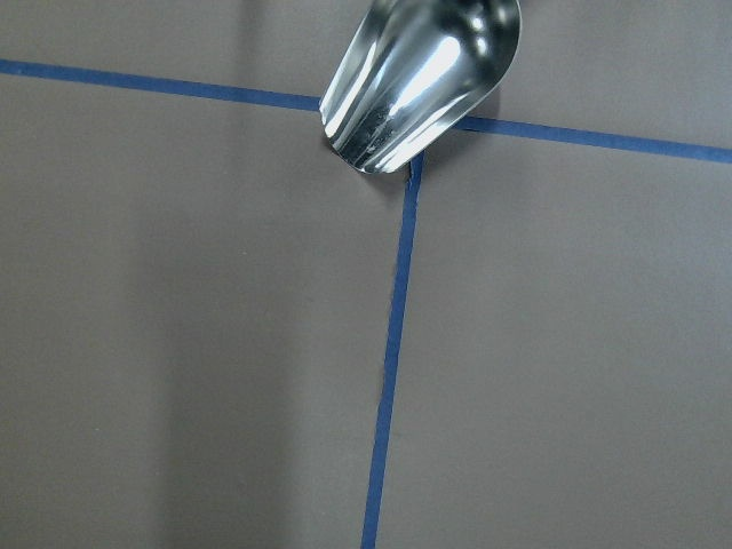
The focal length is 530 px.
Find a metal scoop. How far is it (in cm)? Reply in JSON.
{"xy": [423, 60], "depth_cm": 34.8}
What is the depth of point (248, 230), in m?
0.373
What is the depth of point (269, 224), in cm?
37.3
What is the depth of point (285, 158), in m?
0.373
